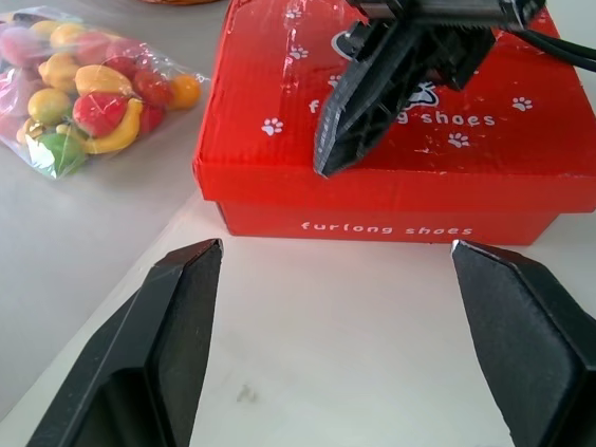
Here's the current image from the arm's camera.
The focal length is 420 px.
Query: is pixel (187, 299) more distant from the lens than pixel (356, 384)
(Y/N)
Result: N
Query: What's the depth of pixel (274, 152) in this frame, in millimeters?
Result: 199 millimetres
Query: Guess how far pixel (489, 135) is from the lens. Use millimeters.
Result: 202 millimetres
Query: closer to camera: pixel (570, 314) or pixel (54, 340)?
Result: pixel (570, 314)
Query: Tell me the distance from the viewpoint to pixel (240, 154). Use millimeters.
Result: 200 millimetres
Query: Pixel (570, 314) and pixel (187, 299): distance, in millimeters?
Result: 65 millimetres
